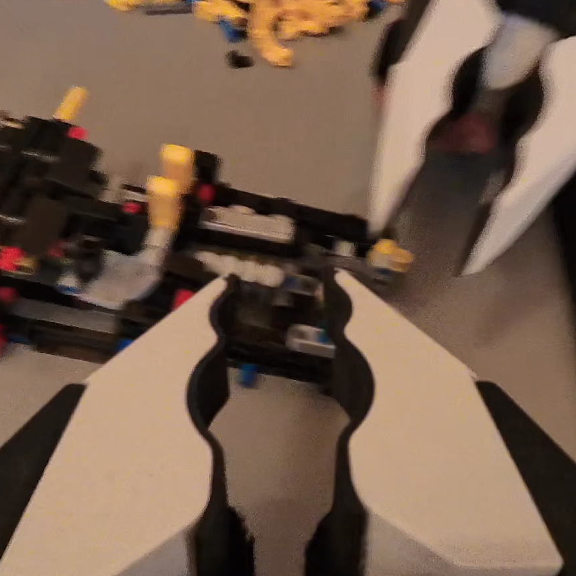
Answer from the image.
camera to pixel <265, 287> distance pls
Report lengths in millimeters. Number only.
201

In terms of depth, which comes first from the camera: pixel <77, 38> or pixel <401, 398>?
pixel <401, 398>

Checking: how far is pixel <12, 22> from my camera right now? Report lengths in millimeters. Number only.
327

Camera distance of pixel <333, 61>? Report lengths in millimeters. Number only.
361

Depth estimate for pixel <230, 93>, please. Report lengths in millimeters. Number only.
322

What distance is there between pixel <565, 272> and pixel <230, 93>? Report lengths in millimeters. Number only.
212

